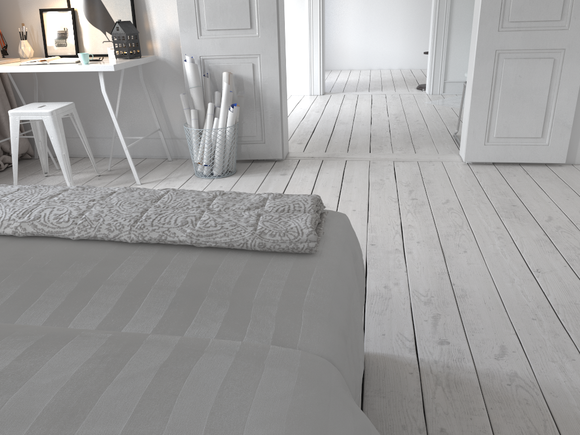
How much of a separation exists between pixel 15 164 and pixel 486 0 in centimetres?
313

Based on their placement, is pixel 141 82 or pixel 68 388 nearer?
pixel 68 388

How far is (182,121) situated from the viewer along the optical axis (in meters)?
3.82

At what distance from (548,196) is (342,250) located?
2214 mm

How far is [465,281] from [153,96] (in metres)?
2.71

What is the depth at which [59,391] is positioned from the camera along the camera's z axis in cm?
67

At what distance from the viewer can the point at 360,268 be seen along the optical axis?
4.12ft

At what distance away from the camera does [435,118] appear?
502 centimetres

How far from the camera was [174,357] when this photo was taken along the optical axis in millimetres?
765

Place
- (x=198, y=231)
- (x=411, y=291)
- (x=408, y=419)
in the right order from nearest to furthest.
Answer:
(x=198, y=231)
(x=408, y=419)
(x=411, y=291)

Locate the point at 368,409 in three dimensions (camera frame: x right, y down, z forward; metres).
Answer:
(0.22, 0.55, 1.43)

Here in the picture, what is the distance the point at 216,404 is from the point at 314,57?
6161 mm

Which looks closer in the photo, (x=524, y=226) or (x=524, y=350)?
(x=524, y=350)

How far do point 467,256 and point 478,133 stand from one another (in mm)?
1482

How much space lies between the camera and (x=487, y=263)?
2205 millimetres

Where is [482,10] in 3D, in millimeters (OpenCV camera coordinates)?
(1213, -1291, 3160)

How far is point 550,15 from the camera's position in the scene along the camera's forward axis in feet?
10.2

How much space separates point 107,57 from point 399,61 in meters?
6.43

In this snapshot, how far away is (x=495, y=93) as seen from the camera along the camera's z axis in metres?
3.34

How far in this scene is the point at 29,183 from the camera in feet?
11.4

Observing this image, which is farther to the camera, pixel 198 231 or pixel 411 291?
pixel 411 291

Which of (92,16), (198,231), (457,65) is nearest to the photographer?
(198,231)

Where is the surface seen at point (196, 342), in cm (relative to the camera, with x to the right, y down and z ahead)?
(-15, 20, 81)
